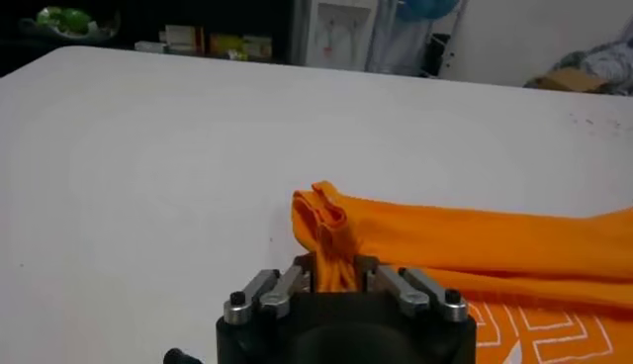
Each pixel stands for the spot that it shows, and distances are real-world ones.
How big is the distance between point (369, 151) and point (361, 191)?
3.03 inches

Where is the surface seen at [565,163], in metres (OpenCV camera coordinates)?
(0.310, -0.027, 0.406)

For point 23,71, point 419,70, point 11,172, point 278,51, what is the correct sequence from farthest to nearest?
point 419,70, point 278,51, point 23,71, point 11,172

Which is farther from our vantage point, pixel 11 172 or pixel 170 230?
pixel 11 172

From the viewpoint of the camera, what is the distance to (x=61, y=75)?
423mm

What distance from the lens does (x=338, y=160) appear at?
343 mm

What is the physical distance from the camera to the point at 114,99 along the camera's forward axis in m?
0.388

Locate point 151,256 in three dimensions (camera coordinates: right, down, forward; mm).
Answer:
(-112, 48, 216)

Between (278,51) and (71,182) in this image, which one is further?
(278,51)

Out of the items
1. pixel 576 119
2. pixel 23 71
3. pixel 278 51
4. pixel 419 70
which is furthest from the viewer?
pixel 419 70

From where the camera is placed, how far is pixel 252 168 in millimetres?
312

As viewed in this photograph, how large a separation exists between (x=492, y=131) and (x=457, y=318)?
14.96 inches

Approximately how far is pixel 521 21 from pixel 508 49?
6.48 inches

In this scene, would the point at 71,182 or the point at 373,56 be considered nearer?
the point at 71,182

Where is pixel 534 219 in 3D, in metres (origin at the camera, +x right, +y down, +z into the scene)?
(0.193, 0.031, 0.289)

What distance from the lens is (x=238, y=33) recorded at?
1713mm

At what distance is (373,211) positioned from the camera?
0.900 ft

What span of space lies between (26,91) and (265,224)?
35.3cm

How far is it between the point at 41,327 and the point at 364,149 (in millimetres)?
303

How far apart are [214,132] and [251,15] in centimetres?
157.5

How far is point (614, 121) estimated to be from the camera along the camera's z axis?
0.562 metres

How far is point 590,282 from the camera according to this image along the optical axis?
0.254m

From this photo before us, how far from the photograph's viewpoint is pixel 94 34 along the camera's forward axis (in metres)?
1.405
